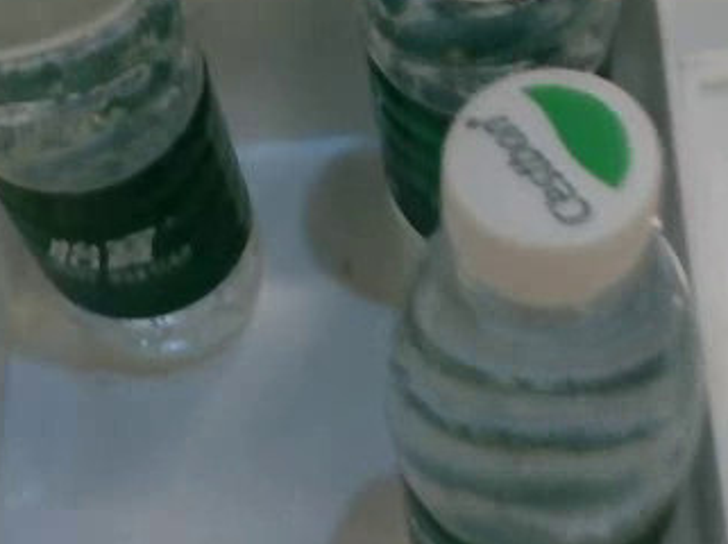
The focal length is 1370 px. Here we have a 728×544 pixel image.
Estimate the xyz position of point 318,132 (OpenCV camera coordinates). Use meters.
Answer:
(-0.014, -0.044, 0.442)

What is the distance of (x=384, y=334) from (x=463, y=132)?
203mm

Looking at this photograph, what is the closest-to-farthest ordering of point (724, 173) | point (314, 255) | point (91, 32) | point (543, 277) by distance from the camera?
1. point (543, 277)
2. point (91, 32)
3. point (724, 173)
4. point (314, 255)

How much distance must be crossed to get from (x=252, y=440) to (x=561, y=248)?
213mm

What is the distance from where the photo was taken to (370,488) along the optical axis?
0.380 m

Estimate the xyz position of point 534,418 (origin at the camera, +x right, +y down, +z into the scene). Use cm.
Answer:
(2.9, 2.5, 23.4)

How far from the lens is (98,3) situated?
293 millimetres

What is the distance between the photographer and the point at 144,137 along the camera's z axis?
0.320 metres

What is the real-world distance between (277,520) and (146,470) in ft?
0.137

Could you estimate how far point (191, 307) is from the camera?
379 millimetres

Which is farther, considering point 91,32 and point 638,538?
point 91,32

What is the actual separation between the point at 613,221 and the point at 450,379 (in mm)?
53

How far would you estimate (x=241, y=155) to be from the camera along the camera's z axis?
0.445 meters

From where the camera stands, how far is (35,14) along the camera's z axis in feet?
0.945

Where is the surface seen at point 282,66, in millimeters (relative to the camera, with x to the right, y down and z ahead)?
(-24, -61, 414)

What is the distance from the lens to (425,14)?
0.987 ft

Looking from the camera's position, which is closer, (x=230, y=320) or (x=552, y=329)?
(x=552, y=329)

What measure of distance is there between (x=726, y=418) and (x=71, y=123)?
0.158 meters

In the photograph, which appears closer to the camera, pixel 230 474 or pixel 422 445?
pixel 422 445

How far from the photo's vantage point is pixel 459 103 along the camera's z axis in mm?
320

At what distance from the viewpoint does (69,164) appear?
1.040 feet

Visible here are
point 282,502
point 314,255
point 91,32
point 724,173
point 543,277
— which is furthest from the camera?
point 314,255

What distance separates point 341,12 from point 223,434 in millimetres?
125
